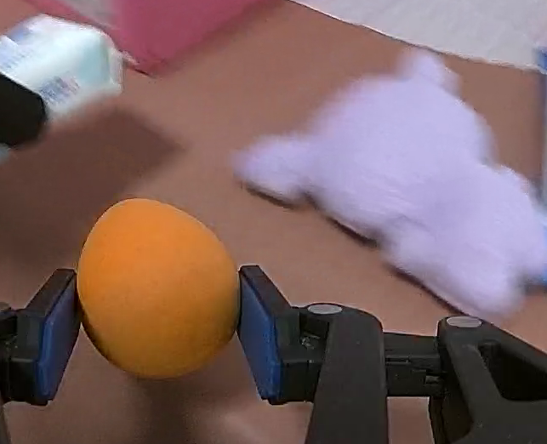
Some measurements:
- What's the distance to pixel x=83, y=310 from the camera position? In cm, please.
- 12.8 cm
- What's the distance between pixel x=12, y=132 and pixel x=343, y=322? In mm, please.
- 114 mm
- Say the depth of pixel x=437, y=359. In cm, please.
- 9.3 cm
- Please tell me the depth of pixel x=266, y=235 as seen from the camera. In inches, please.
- 9.2 in
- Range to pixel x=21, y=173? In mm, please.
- 240 mm
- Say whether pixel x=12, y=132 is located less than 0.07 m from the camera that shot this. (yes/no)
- no
